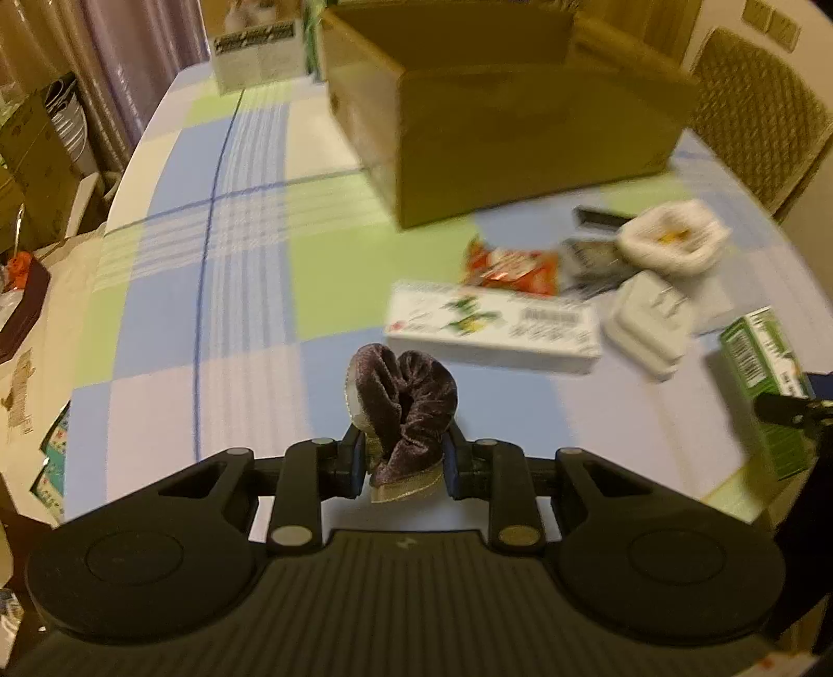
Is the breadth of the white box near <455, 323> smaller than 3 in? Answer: Yes
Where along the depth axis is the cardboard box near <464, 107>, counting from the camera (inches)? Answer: In this image, the depth of the cardboard box near <464, 107> is roughly 8.3 in.
